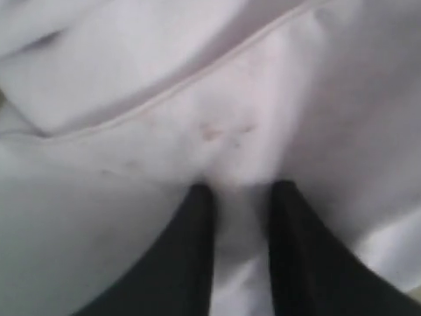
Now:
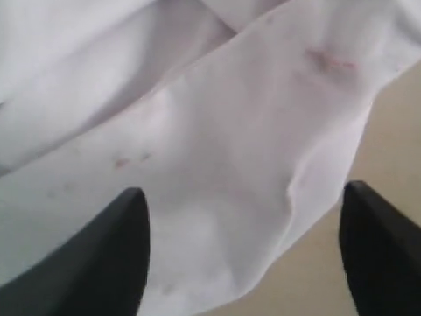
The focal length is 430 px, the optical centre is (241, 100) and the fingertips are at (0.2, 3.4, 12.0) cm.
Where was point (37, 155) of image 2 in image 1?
[94, 117]
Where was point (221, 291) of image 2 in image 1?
out of view
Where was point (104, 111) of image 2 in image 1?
[192, 60]
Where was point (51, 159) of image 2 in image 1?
[113, 125]
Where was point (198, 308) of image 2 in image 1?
out of view
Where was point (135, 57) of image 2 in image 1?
out of view
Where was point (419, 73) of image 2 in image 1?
out of view
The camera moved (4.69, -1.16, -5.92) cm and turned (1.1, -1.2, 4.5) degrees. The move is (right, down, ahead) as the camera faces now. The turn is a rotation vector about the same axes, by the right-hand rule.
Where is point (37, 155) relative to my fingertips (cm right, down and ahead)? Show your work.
Match in image 1: (94, 117)
Lens distortion: small
Corrected for the turn = (94, 117) rotated by (-1.1, 1.2, -4.5) degrees = (106, 136)
Shift in x = 106 − 37 = 69 px
Pixels from centre = 106 − 241 = -135 px
Depth = (focal length × move right − pixels from centre × move ahead) / shift = (430 × 4.69 − (-135) × (-5.92)) / 69 = (2016.7 − 799.2) / 69 = 1217.5 / 69 = 17.6 cm
Right of the camera = (x − centre x) × depth / focal length = (37 − 241) × 17.6 / 430 = -8.3 cm
Down from the camera = (y − centre y) × depth / focal length = (155 − 100) × 17.6 / 430 = 2.3 cm
From the fingertips = (right, down, depth) − fingertips = (-8.3, 2.3, 17.6) − (0.2, 3.4, 12.0) = (-8.5, -1.1, 5.6) cm
Between the fingers? no
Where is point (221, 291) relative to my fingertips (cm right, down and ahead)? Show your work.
Match in image 1: out of view, so can't triangulate
Depth ≈ 17.5 cm
Right of the camera = (x − centre x) × depth / focal length = (221 − 241) × 17.5 / 430 = -0.8 cm
Down from the camera = (y − centre y) × depth / focal length = (291 − 100) × 17.5 / 430 = 7.8 cm
From the fingertips = (right, down, depth) − fingertips = (-0.8, 7.8, 17.5) − (0.2, 3.4, 12.0) = (-1.0, 4.4, 5.5) cm
Between the fingers? no
